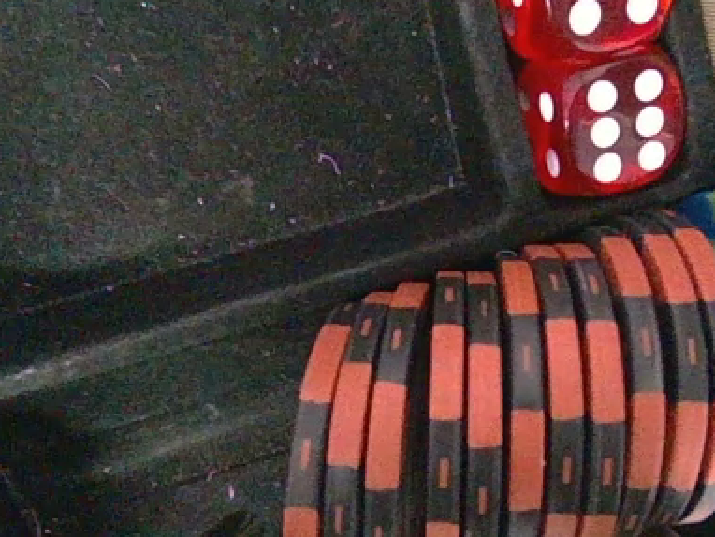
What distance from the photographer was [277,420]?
0.11m

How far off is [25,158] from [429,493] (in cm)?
6.0

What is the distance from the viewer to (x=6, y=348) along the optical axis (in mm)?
89

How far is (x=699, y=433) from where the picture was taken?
0.239 feet

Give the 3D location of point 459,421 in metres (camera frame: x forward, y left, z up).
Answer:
(0.072, -0.010, -0.015)

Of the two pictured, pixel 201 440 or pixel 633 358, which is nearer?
pixel 633 358

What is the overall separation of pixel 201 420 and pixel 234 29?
5.2 centimetres

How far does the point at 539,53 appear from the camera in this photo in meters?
0.08

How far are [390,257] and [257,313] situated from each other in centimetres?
1.7

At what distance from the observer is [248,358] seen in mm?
101

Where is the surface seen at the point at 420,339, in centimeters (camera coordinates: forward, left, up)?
(7.9, -0.7, -0.8)

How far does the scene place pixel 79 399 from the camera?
100 millimetres

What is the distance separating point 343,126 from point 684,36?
4.3 centimetres

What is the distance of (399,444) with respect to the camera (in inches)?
2.82

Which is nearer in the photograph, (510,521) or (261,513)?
(510,521)

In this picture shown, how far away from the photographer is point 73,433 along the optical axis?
0.10 metres

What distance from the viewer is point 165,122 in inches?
3.57

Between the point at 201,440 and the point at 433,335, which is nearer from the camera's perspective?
the point at 433,335

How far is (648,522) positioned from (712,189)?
4.2cm

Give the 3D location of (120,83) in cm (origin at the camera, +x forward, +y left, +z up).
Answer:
(8.9, 2.7, 2.1)
